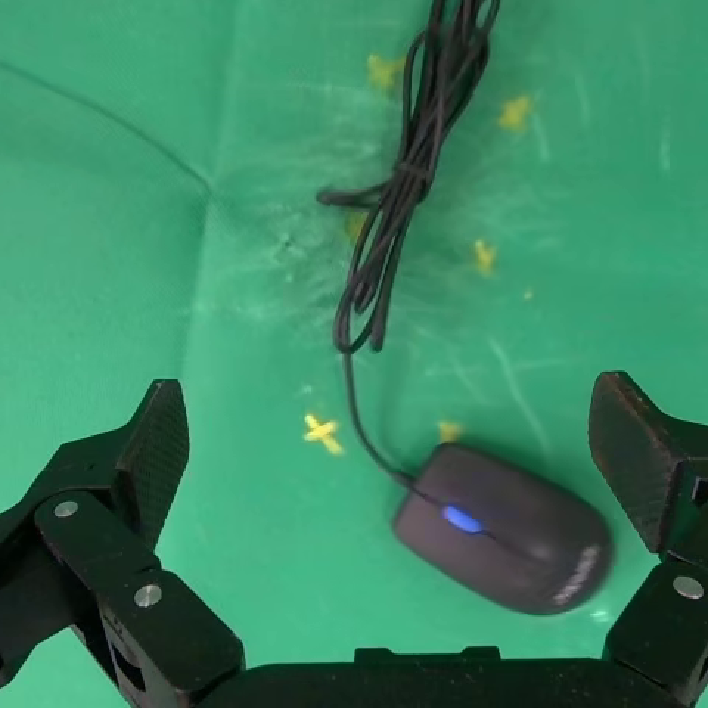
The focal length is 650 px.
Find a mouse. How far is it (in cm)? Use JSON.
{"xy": [506, 527], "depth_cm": 29.1}
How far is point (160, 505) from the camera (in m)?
0.125
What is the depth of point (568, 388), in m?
0.292
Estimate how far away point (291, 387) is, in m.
0.267
